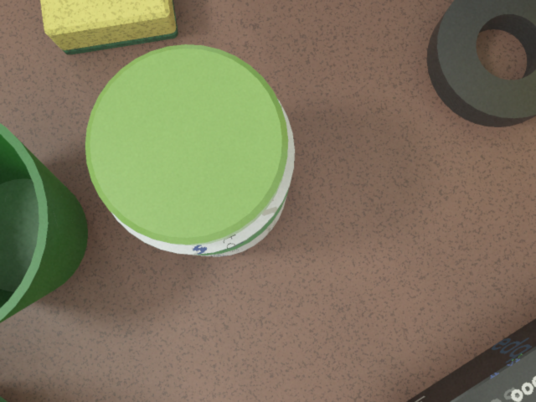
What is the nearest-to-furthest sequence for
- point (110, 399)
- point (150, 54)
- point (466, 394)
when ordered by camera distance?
1. point (150, 54)
2. point (466, 394)
3. point (110, 399)

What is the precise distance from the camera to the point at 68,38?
0.927 ft

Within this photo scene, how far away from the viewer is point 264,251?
29.4cm

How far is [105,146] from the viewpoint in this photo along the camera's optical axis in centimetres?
18.4

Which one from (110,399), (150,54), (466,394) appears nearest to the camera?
(150,54)

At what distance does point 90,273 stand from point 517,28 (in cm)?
24.0

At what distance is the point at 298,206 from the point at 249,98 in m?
0.118

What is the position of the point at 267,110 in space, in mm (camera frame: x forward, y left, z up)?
(185, 0, 28)

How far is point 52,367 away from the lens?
0.946 feet

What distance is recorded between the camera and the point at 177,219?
0.182 metres

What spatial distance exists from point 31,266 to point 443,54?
202 mm

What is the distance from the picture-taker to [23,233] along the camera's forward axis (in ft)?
0.954

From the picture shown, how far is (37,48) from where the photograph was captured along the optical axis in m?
0.304

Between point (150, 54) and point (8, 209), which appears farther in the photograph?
point (8, 209)

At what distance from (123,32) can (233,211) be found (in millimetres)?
145

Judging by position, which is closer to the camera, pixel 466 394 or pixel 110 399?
pixel 466 394

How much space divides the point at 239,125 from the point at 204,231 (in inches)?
1.34

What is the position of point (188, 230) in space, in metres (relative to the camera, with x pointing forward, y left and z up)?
(0.181, 0.024, -0.009)

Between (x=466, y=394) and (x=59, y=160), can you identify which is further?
(x=59, y=160)

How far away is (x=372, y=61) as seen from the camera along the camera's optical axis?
30.3 centimetres

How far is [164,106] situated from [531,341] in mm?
190

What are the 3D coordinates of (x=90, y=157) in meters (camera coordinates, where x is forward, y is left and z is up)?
(0.184, 0.054, 0.013)

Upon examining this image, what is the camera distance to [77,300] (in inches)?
11.48
